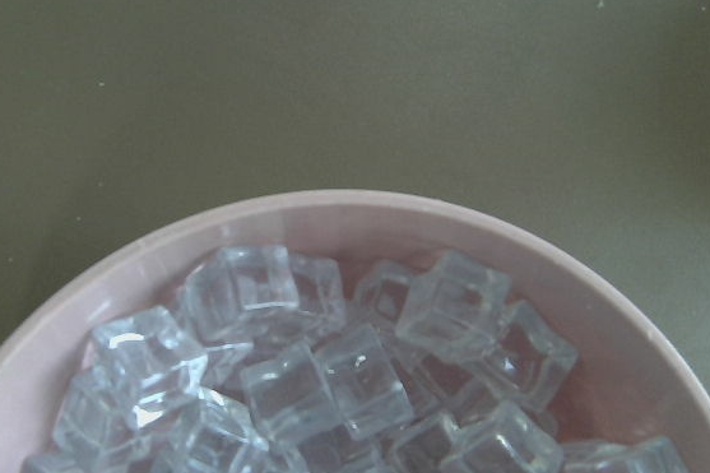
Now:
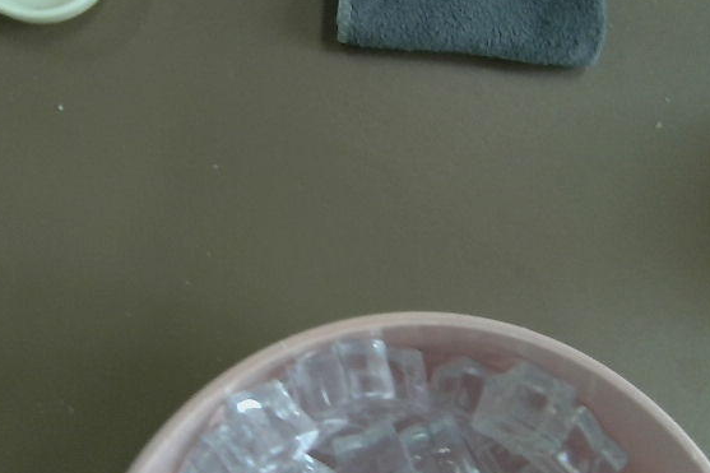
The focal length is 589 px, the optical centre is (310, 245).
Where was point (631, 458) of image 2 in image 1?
[583, 354]
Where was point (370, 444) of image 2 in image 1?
[283, 372]
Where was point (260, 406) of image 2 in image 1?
[142, 337]
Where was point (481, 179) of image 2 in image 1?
[406, 77]
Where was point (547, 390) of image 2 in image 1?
[480, 285]
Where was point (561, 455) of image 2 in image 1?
[506, 363]
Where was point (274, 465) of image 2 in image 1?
[156, 399]
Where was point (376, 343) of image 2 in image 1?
[278, 251]
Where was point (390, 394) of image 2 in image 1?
[295, 303]
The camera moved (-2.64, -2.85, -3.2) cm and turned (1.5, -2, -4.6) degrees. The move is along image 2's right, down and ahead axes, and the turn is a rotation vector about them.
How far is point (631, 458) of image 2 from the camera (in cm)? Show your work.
Same point in image 1: (583, 354)
Lens distortion: small
With the camera's turn undone = (583, 354) rotated by (-1.5, 2, 4.6) degrees = (599, 395)
Shift in y = 395 − 458 = -63 px
Pixels from centre = 395 − 245 = 150 px
Depth = (focal length × move down − pixels from centre × move ahead) ÷ shift = (589 × (-2.85) − 150 × (-3.2)) ÷ (-63) = (-1678.65 − (-480)) ÷ (-63) = -1198.65 ÷ (-63) = 19.0 cm
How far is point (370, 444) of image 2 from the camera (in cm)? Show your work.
Same point in image 1: (283, 372)
Lens distortion: small
With the camera's turn undone = (283, 372) rotated by (-1.5, 2, 4.6) degrees = (293, 386)
Shift in x = 293 − 370 = -77 px
Pixels from centre = 293 − 310 = -17 px
Depth = (focal length × move right − pixels from centre × move ahead) ÷ shift = (589 × (-2.64) − (-17) × (-3.2)) ÷ (-77) = (-1554.96 − 54.4) ÷ (-77) = -1609.36 ÷ (-77) = 20.9 cm
